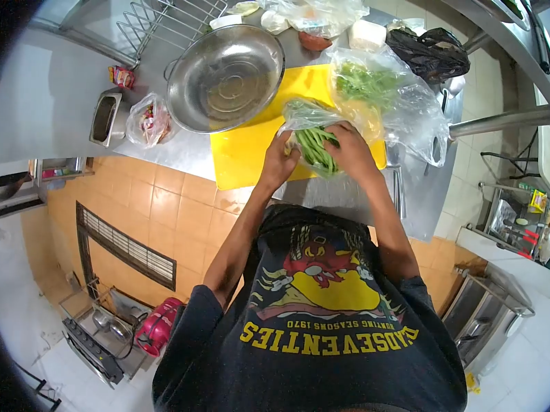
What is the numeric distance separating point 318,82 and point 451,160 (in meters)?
0.44

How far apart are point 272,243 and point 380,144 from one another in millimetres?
352

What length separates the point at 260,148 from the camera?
0.53m

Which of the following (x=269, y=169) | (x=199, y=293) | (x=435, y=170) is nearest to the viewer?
(x=199, y=293)

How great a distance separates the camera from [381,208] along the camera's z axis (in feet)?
1.10

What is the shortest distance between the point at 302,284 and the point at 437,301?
6.166 ft

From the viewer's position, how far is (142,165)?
4.900 ft

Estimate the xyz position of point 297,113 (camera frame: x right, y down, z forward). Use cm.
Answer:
(4.3, -19.5, 41.5)

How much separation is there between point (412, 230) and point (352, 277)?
32.8 cm

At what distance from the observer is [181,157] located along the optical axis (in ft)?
1.85

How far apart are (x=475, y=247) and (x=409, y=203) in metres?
1.26

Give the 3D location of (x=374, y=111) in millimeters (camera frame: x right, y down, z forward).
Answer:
(199, -195, 368)

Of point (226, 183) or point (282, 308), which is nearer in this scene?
point (282, 308)

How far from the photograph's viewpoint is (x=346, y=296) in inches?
10.32

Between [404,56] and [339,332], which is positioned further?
[404,56]

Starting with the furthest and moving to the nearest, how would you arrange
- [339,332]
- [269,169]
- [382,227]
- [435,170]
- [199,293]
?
[435,170]
[269,169]
[382,227]
[199,293]
[339,332]

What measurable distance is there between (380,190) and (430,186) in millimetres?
278

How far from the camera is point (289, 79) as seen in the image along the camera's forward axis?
0.47 metres

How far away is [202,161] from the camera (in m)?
0.56

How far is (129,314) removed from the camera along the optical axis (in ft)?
6.02

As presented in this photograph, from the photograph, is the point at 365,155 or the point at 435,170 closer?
the point at 365,155

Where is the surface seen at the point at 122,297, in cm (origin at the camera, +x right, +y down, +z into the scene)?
(-182.7, 105.5, 183.0)

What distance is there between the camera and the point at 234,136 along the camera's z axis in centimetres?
52.0
